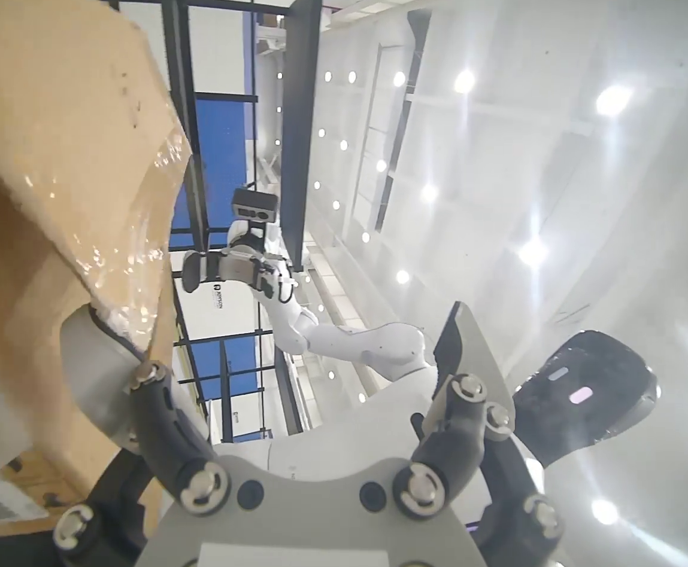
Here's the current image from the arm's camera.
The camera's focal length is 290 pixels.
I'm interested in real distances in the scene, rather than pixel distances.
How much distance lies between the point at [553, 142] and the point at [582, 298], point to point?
Approximately 225 centimetres.

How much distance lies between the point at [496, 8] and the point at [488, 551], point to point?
Approximately 585 centimetres.

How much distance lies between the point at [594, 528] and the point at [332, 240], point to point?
Approximately 649 centimetres.

